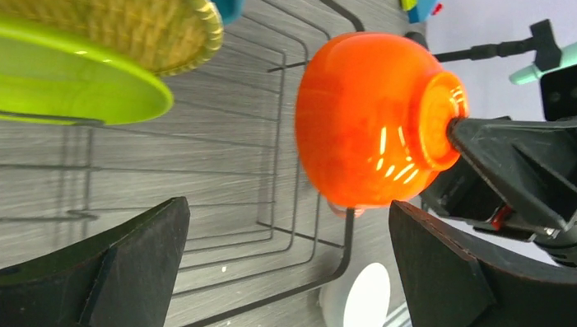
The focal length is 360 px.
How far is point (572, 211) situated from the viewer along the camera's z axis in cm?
18.6

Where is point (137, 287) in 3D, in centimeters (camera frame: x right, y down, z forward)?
(-4.3, 3.5, 10.1)

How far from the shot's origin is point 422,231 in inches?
4.37

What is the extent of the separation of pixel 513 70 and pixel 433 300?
2.308ft

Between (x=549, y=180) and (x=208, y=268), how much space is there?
11.81 inches

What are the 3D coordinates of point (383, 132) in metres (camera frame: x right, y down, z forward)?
(0.048, -0.016, 0.179)

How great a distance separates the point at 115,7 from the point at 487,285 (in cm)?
19.6

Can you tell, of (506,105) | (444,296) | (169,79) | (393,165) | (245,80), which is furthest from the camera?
(506,105)

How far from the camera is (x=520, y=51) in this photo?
555 mm

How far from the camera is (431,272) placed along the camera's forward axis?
0.103 m

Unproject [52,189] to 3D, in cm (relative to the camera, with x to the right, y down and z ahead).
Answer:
(-17.2, 1.9, 25.9)

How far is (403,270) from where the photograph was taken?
130 millimetres

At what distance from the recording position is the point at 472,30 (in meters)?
0.706

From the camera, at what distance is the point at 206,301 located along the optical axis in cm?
36.4

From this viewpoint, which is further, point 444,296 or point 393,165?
point 393,165

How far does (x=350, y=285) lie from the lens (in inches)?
17.70

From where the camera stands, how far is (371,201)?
19.9 centimetres

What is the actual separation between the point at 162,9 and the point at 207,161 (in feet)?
0.653

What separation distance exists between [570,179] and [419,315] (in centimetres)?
15.2

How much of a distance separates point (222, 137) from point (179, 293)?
0.158m

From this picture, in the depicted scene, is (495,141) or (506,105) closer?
(495,141)

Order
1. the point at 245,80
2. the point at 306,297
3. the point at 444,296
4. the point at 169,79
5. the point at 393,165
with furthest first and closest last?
the point at 306,297, the point at 245,80, the point at 169,79, the point at 393,165, the point at 444,296

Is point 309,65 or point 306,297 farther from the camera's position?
point 306,297
